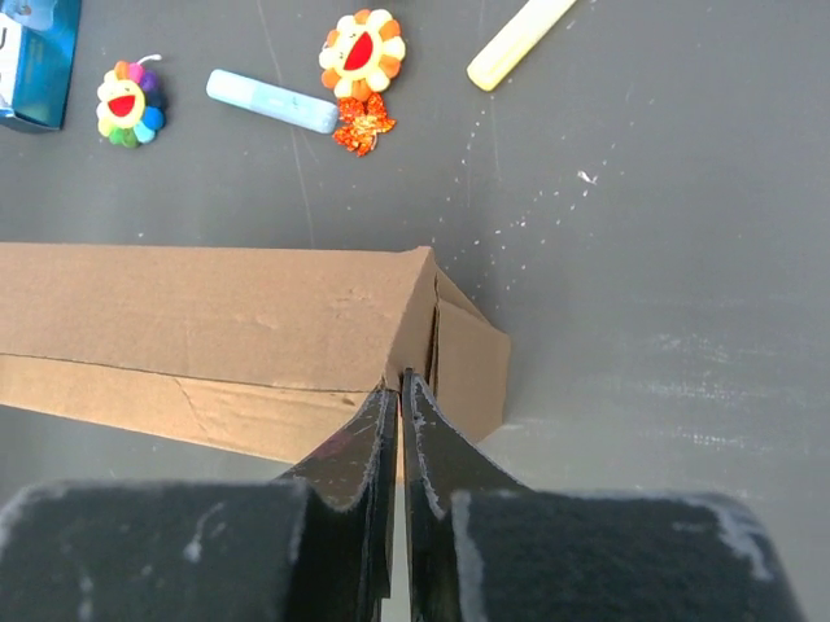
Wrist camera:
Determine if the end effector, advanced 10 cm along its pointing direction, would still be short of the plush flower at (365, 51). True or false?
true
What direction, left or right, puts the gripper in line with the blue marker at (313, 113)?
Left.
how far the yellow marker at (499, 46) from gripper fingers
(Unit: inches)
I'd put it at 11.2 in.
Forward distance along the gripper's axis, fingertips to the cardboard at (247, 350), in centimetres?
That'd be 1.2 cm.
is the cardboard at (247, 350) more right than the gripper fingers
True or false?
false
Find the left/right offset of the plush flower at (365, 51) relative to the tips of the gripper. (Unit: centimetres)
3.1 cm left to line up with the plush flower at (365, 51).
